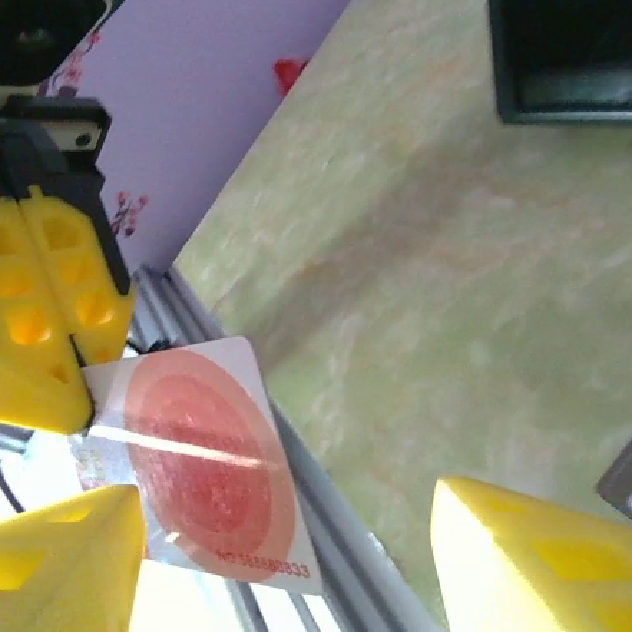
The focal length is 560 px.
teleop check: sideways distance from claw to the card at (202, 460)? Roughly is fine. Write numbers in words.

left: two centimetres

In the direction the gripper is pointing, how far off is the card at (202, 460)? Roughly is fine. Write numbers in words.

three centimetres

